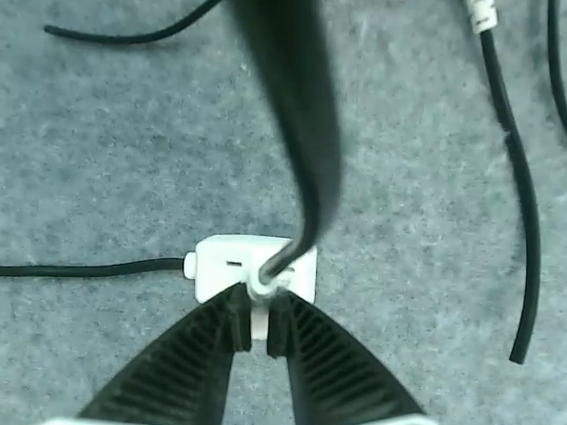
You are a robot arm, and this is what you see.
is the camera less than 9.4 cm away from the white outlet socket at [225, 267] No
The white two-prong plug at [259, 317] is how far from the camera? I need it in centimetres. 13.1
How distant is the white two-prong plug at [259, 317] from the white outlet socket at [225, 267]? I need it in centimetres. 4.1
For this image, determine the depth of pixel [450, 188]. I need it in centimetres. 17.1
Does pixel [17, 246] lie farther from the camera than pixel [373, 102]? Yes
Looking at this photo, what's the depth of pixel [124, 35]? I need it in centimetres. 18.3
